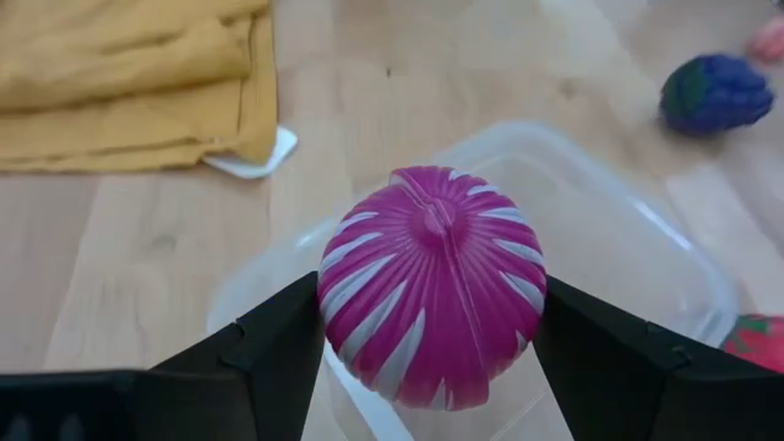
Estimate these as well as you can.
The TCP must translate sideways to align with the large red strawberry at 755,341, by 132 mm to the right.
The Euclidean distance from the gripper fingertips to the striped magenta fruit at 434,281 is 30 mm.
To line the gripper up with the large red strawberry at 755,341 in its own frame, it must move 41 mm down.
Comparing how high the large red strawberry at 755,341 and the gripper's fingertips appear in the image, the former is lower.
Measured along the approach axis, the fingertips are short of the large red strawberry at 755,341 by 34 mm.
